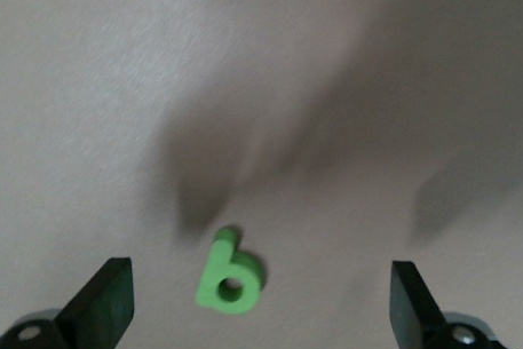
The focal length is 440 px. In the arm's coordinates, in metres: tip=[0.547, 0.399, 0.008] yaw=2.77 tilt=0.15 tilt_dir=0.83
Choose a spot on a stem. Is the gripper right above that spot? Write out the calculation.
Stem: at (229, 276)
Going straight down, the gripper lands at: (269, 248)
Gap right in the image ≈ -0.014 m
Gap up in the image ≈ -0.008 m
Image right, in the arm's axes = (cos(yaw), sin(yaw)) = (cos(2.77), sin(2.77)) = (-0.932, 0.363)
Image up, in the arm's axes = (-sin(yaw), cos(yaw)) = (-0.363, -0.932)
Move = gap right * image right + gap up * image up = -0.014 * (-0.932, 0.363) + (-0.008) * (-0.363, -0.932) = (0.016, 0.002) m
Target = tip + move = (0.547, 0.399) + (0.016, 0.002) = (0.563, 0.401) m
Distance to move = sqrt(0.016^2 + 0.002^2) = 0.016 m
Lined up (within 0.02 m)? 0.016 < 0.02, so yes
